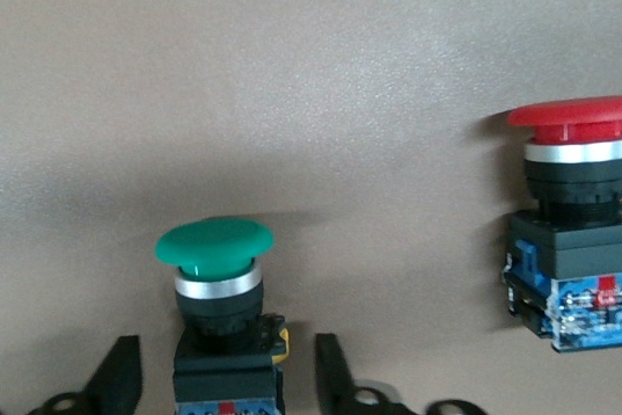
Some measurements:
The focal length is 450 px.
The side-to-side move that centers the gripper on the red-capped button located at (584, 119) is 0.11 m right.
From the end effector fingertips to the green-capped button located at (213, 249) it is 0.05 m.
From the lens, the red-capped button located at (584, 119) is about 0.13 m away.
